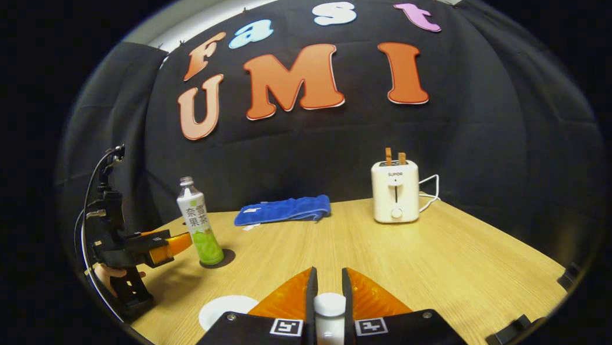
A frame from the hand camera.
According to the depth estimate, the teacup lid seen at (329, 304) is 8.6 centimeters from the camera.
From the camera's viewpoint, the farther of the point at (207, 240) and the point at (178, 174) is the point at (178, 174).
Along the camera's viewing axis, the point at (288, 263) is 32.4 centimeters out.
